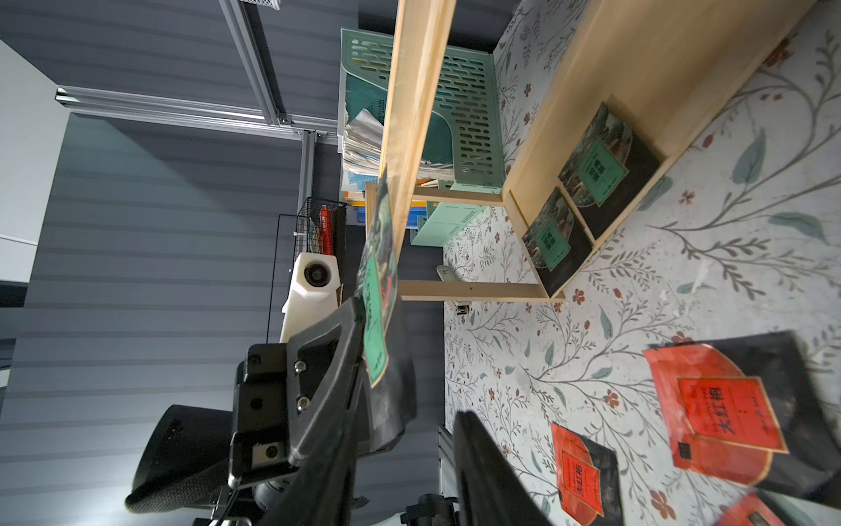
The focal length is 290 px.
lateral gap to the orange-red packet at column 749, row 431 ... Right: 213 mm.
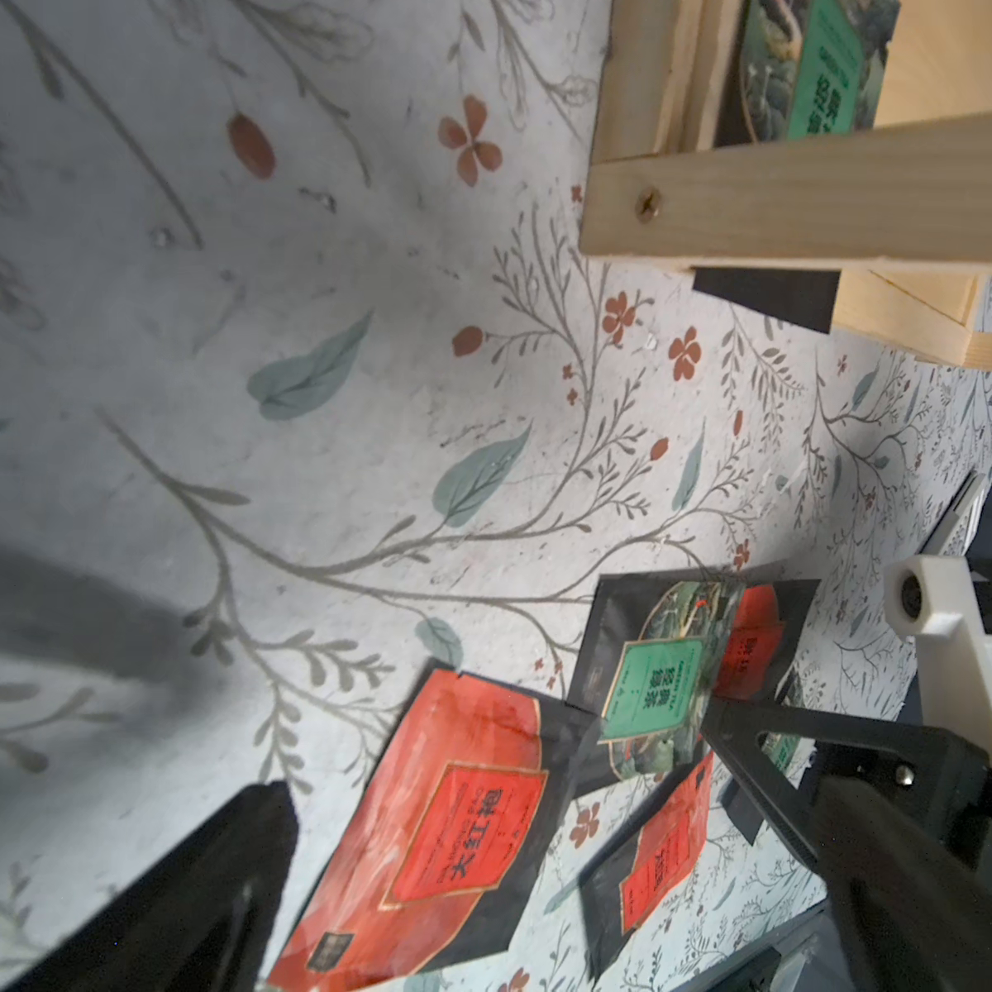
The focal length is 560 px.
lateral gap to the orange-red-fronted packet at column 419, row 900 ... Left: 36 mm.
